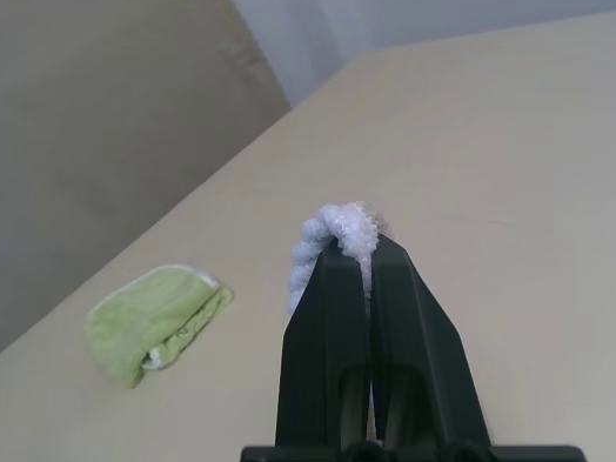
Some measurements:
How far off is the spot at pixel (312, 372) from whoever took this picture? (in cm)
8.1 cm

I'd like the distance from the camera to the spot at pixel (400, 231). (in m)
0.423 m

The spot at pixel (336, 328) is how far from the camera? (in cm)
8.8 cm

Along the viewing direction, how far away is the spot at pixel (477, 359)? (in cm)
29.8 cm

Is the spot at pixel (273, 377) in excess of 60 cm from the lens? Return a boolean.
false

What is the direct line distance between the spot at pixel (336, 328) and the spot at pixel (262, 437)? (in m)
0.271 m

